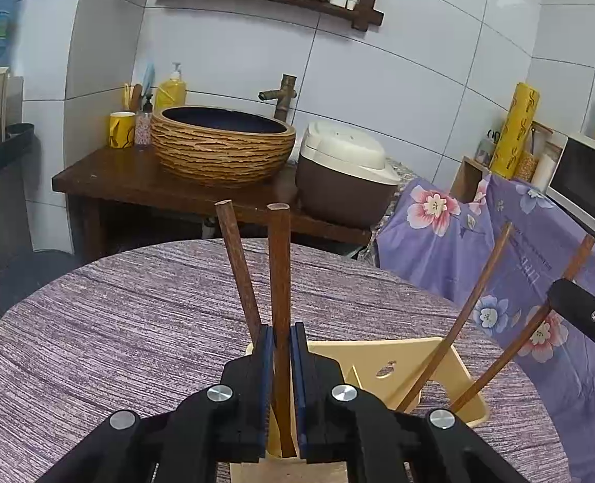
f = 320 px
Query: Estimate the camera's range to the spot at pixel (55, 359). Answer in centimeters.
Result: Estimated at 24.6 cm.
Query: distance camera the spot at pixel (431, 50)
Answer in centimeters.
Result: 91.9 cm or so.
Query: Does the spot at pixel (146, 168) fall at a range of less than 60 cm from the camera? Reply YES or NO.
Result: NO
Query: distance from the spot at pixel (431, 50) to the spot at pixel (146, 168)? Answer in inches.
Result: roughly 40.6 in
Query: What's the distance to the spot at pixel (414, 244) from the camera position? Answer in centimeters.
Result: Somewhere near 71.7 cm.
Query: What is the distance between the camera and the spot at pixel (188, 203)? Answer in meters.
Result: 0.661 m, roughly.
